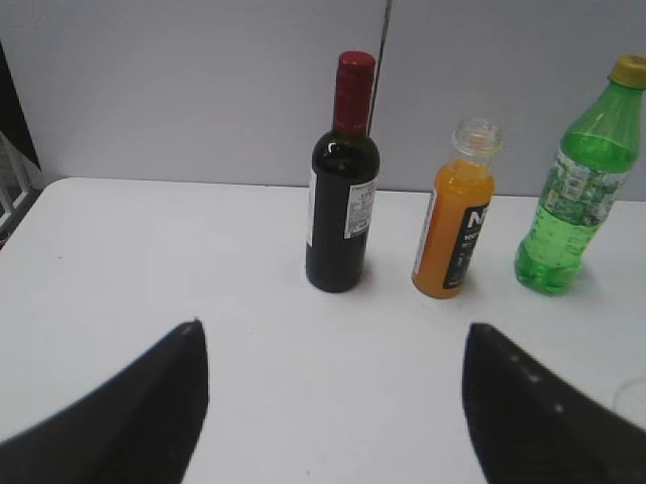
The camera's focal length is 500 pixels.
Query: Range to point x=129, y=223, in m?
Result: approximately 0.555 m
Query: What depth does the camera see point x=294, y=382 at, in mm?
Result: approximately 410 mm
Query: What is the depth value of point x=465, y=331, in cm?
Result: approximately 46.8 cm
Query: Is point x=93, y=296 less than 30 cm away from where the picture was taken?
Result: no
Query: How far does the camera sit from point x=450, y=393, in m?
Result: approximately 0.413 m
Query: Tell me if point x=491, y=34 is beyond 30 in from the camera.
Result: no
